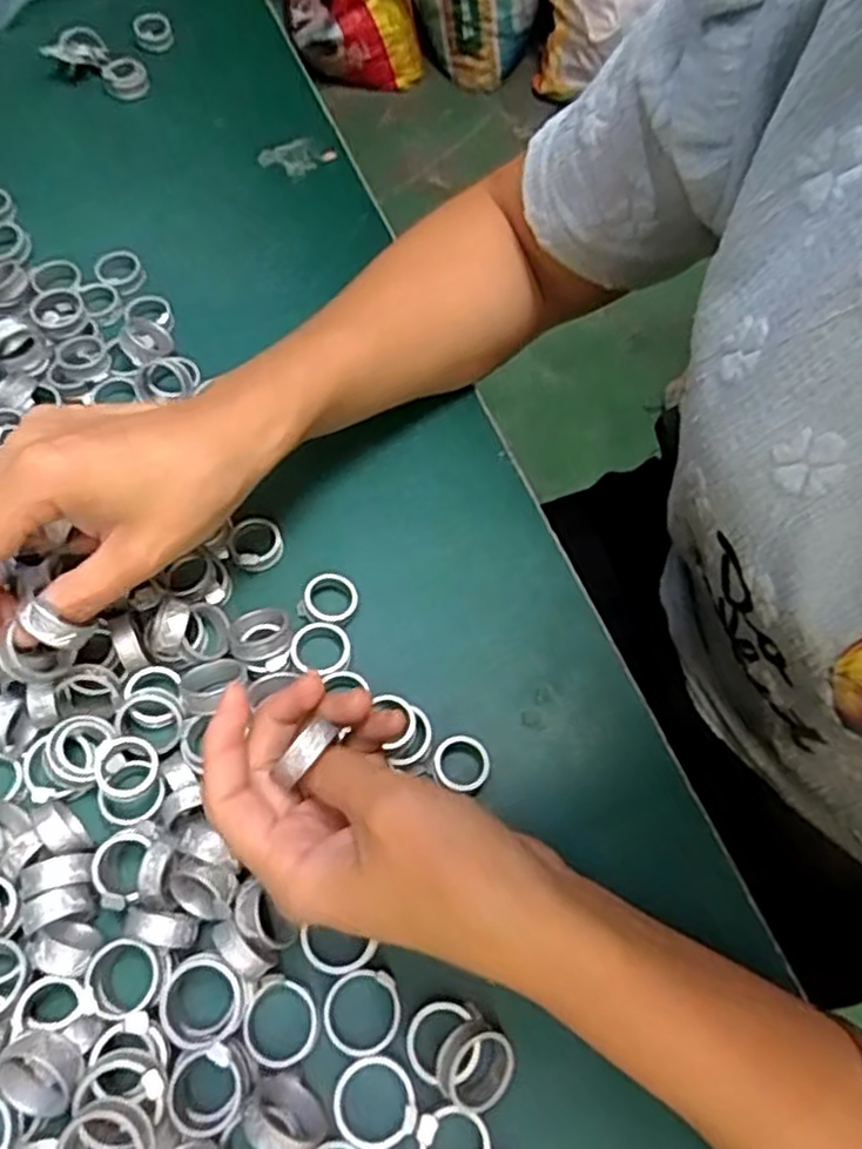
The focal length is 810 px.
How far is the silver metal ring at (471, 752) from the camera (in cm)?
32.4
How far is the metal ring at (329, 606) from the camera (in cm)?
35.1
